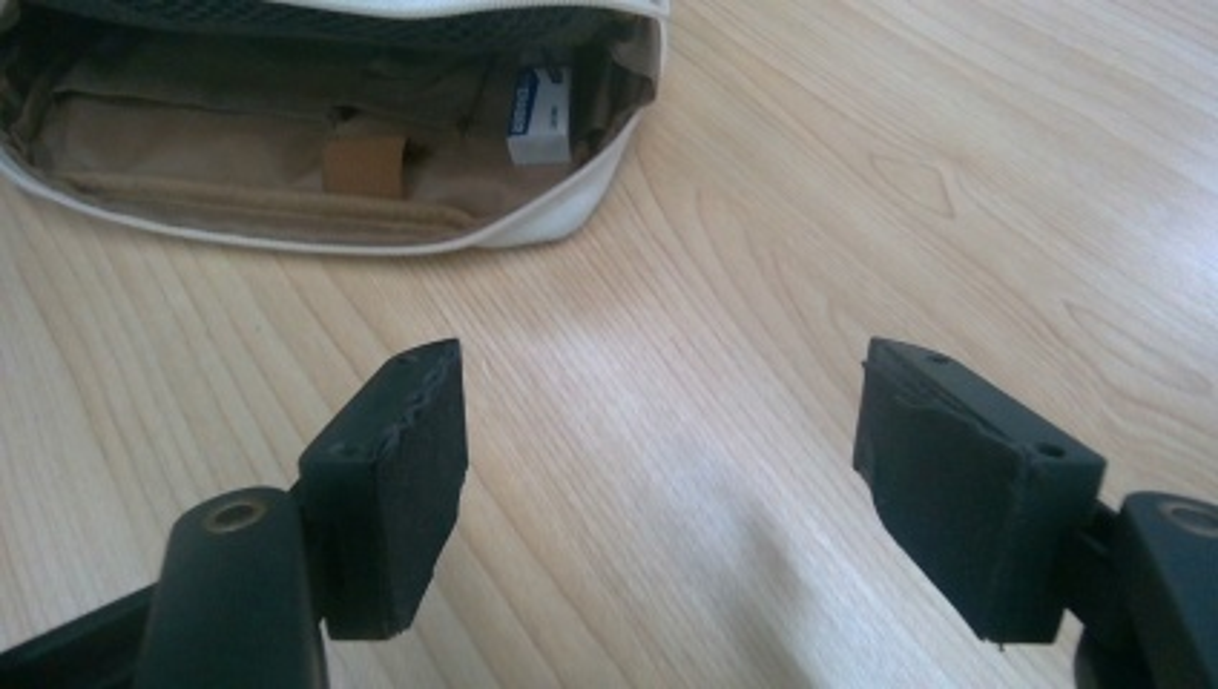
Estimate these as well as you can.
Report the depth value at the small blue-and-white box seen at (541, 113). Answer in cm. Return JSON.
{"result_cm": 18.6}
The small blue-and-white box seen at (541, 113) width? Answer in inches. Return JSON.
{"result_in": 0.7}
